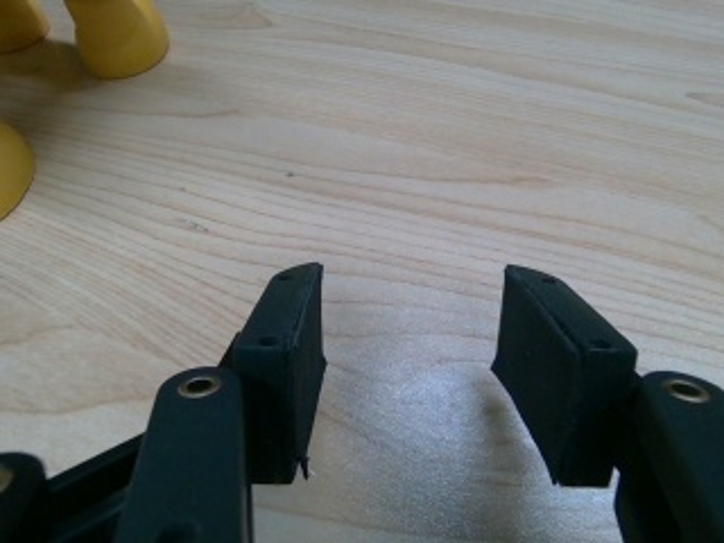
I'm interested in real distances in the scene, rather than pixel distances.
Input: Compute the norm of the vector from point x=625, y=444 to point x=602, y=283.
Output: 3 inches
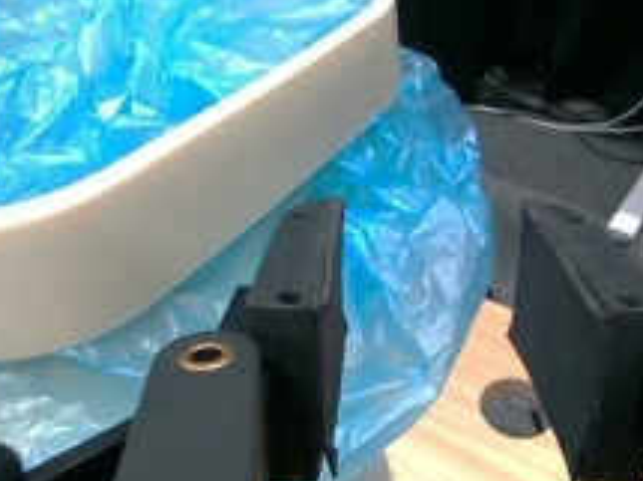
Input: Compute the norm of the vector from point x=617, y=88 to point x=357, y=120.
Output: 78 inches
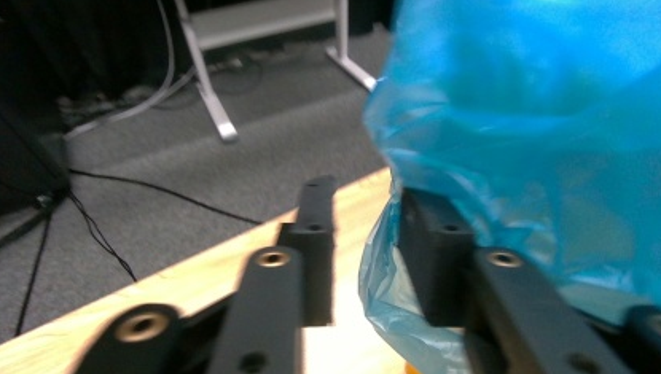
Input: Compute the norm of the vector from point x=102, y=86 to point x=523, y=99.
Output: 79 inches
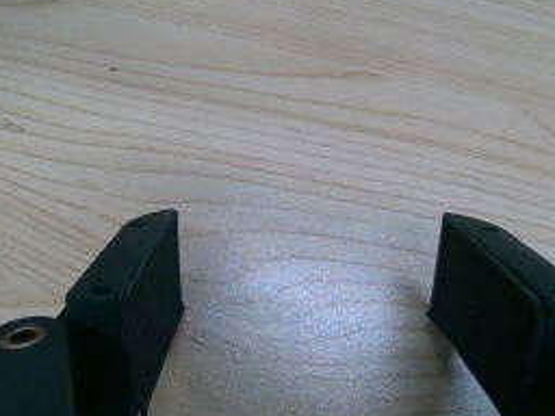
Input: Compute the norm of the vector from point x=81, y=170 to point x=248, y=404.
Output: 3 inches
